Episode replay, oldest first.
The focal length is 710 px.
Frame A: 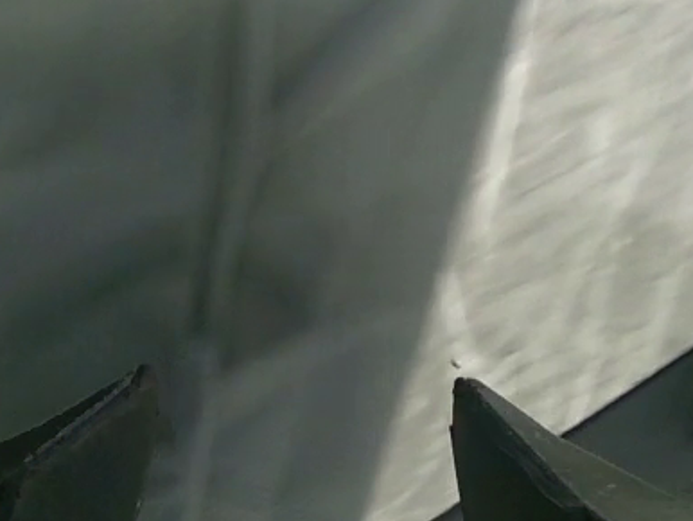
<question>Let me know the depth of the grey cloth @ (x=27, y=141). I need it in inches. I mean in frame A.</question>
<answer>Approximately 6.0 inches.</answer>
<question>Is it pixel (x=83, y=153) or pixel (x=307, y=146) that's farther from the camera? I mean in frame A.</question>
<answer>It would be pixel (x=307, y=146).</answer>
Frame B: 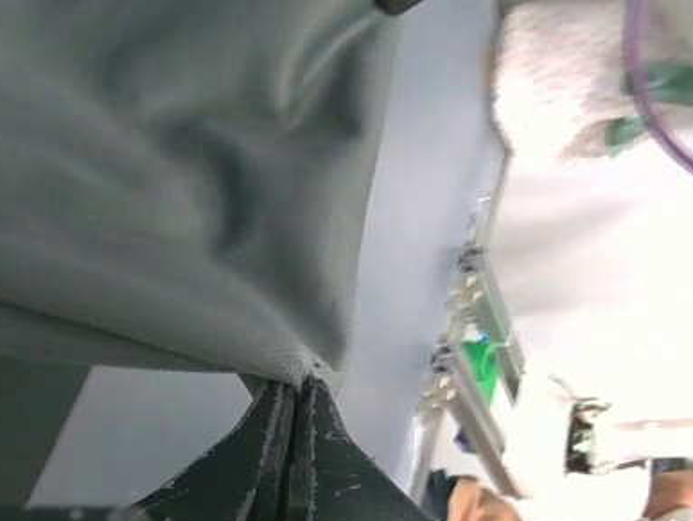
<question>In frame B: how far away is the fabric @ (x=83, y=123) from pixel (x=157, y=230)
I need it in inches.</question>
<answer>1.7 inches or so.</answer>
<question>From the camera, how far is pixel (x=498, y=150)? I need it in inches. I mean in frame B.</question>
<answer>Roughly 33.7 inches from the viewpoint.</answer>
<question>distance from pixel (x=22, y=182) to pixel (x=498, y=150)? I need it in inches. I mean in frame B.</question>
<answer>About 28.6 inches, straight-line.</answer>
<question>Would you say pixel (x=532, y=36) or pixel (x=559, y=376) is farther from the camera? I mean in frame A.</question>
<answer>Pixel (x=559, y=376), it's more distant.</answer>
